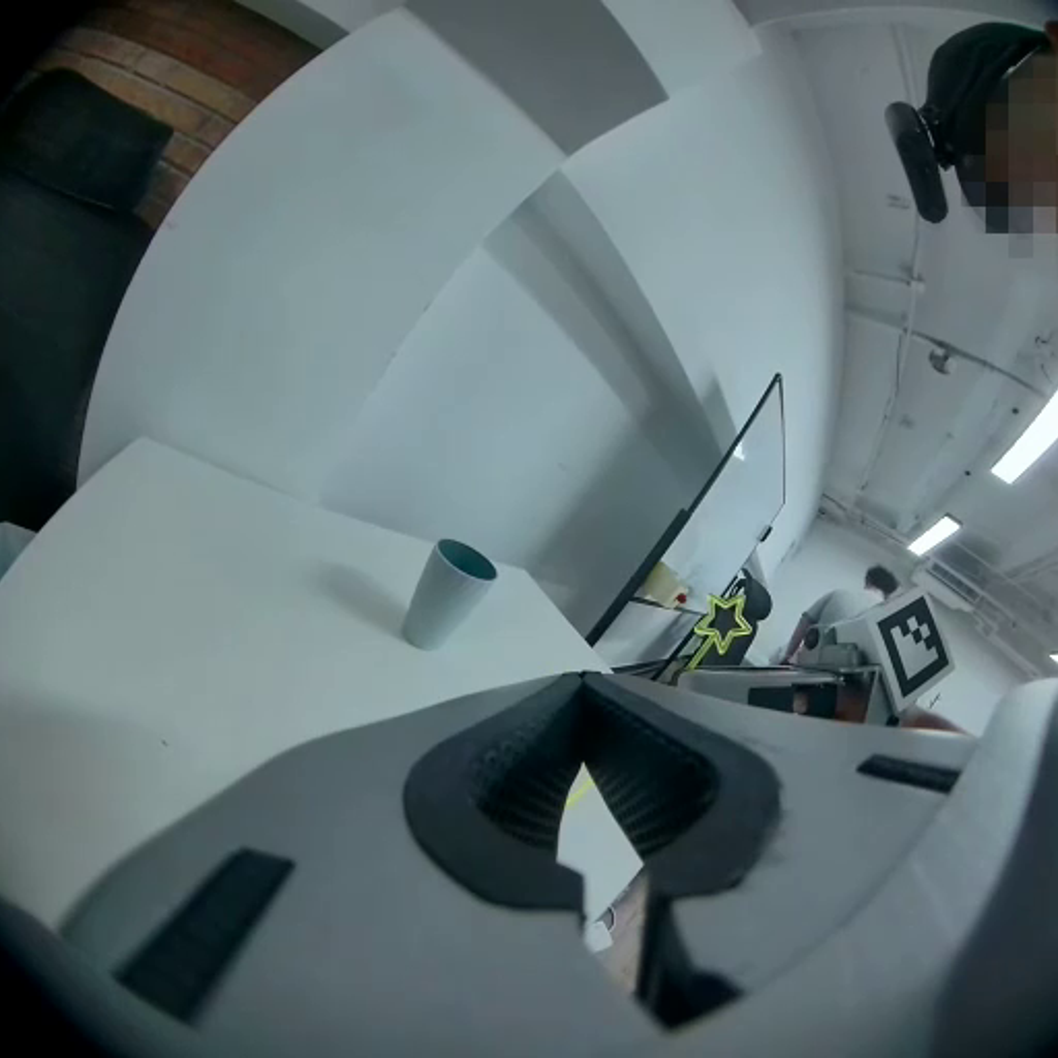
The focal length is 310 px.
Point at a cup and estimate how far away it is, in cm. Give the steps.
Position in the image: (451, 594)
Endpoints: (417, 581), (471, 613)
Apparent size = sqrt((471 - 417)^2 + (613 - 581)^2) = 63 px
Real size: about 6.8 cm
Distance from the camera = focal length * real size / apparent size = 310 * 6.8 / 63 = 33.5 cm
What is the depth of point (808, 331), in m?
1.257
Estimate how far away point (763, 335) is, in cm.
100.9
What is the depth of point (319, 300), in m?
0.292
